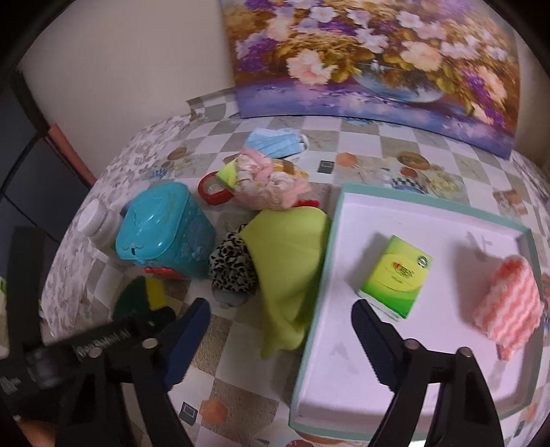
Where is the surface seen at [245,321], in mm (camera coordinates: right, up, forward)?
(-32, -77, 193)

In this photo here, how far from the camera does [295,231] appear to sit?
0.19m

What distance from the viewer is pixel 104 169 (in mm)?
902

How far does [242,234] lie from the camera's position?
0.17 m

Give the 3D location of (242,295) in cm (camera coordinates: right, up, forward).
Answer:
(-3.6, -5.4, 20.7)

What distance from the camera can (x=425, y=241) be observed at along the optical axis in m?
0.19

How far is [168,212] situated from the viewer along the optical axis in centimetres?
16.4

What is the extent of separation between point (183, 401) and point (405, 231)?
11.74 inches

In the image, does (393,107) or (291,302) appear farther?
(393,107)

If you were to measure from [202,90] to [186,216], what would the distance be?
19.45 inches

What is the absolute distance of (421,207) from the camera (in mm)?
195

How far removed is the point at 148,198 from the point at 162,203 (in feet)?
0.10

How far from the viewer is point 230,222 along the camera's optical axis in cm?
25.5

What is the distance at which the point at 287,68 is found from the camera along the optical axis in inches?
11.27

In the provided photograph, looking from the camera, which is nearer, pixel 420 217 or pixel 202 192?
pixel 420 217

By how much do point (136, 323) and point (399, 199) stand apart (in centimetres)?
25.5

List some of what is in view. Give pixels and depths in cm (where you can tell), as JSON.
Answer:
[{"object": "teal plastic box", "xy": [161, 234], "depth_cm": 15.6}, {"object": "red tape roll", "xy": [213, 189], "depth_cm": 29.2}, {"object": "flower painting", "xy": [377, 62]}, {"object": "green tissue pack", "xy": [395, 279], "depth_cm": 15.5}, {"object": "pink striped cloth", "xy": [505, 309]}, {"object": "lime green cloth", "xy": [288, 261], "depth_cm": 17.2}]
